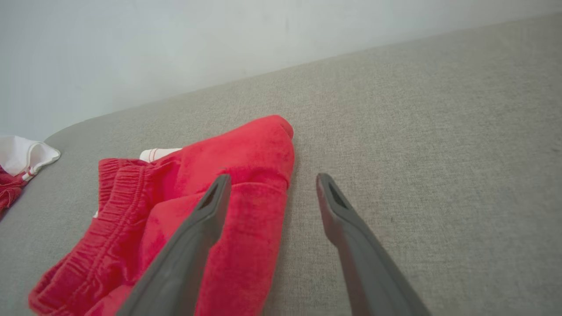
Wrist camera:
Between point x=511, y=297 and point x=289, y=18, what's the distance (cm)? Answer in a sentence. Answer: A string stretched from point x=511, y=297 to point x=289, y=18 would measure 42.3cm.
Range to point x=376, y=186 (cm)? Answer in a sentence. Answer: Relative to the camera, point x=376, y=186 sits at a depth of 14.5cm.
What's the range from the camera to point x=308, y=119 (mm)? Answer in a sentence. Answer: Point x=308, y=119 lies at roughly 204mm from the camera.
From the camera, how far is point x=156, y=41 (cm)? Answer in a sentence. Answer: From where the picture was taken, point x=156, y=41 is about 42.1cm away.
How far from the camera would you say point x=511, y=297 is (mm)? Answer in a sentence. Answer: The distance from the camera to point x=511, y=297 is 94mm.
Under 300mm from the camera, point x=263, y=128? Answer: Yes.
